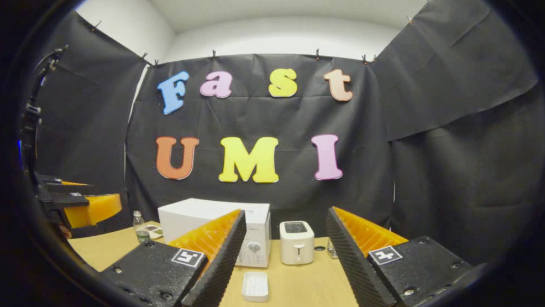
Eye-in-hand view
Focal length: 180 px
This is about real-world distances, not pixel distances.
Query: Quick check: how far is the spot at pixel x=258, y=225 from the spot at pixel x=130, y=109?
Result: About 1225 millimeters.
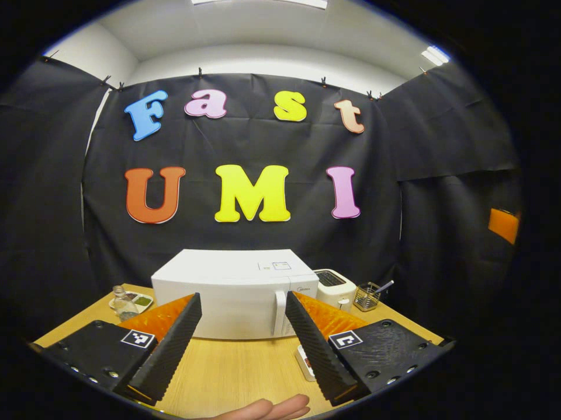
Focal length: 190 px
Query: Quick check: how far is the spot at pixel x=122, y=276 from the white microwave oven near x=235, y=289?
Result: About 776 millimeters.
